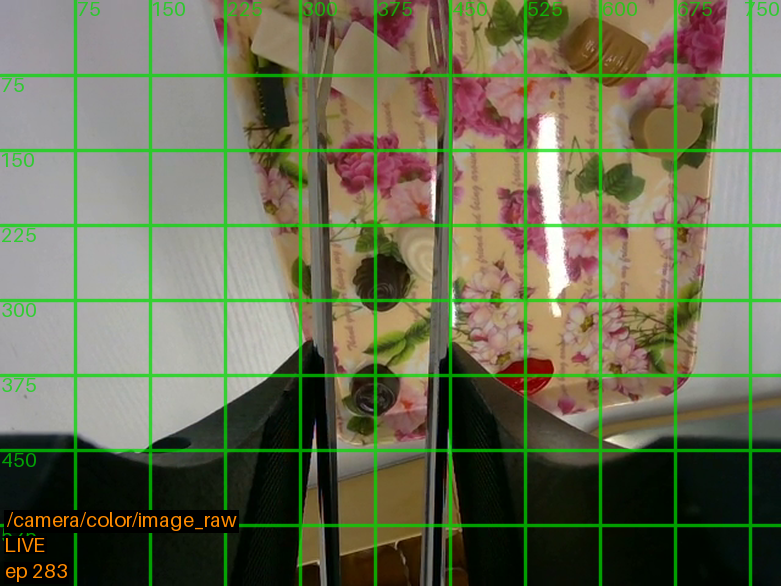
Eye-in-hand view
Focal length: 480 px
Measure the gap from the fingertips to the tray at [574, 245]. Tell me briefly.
5.9in away.
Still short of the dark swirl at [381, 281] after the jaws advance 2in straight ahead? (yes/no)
Yes
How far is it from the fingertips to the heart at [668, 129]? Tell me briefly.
6.8in away.
